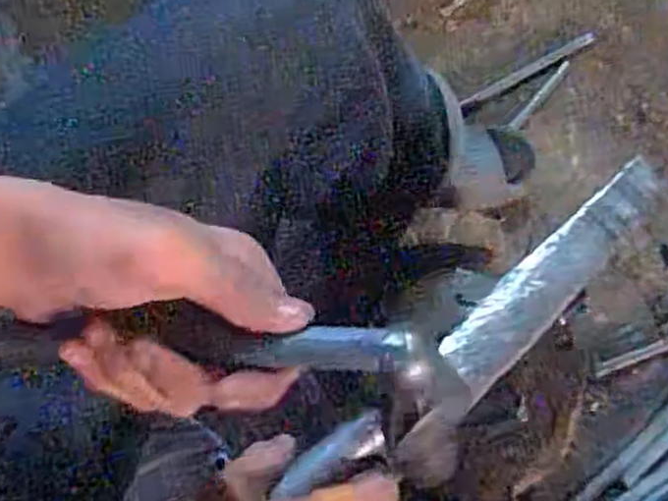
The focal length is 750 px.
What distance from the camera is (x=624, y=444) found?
31.75 inches

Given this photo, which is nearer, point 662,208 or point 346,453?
point 346,453

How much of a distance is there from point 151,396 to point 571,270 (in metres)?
0.34

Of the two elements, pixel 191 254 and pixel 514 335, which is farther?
pixel 514 335

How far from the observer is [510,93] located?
36.46 inches

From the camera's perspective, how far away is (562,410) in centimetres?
65.4

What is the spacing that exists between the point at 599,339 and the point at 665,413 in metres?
0.10

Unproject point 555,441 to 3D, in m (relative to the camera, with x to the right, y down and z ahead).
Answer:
(0.191, 0.163, 0.644)

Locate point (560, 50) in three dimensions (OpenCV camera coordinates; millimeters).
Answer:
(296, -262, 945)

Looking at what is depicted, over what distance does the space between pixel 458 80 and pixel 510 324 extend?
0.50 meters

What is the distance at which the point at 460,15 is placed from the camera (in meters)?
0.98

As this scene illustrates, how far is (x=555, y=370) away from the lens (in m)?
0.66

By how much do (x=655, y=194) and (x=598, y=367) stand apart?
0.730 ft

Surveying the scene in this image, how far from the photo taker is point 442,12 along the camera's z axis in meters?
0.98

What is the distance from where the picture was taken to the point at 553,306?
1.705 feet

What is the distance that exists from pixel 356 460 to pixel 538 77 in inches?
26.71

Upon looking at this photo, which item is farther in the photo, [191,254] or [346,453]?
[346,453]

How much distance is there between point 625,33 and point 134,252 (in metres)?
0.86

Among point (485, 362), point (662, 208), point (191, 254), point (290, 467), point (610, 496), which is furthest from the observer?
point (662, 208)

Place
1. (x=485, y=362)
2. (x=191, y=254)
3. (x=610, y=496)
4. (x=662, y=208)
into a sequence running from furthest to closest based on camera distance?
(x=662, y=208) → (x=610, y=496) → (x=485, y=362) → (x=191, y=254)

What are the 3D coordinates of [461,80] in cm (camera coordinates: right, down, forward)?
(16.3, -21.9, 93.4)

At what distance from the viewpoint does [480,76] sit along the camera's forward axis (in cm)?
93.3

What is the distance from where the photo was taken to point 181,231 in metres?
0.28
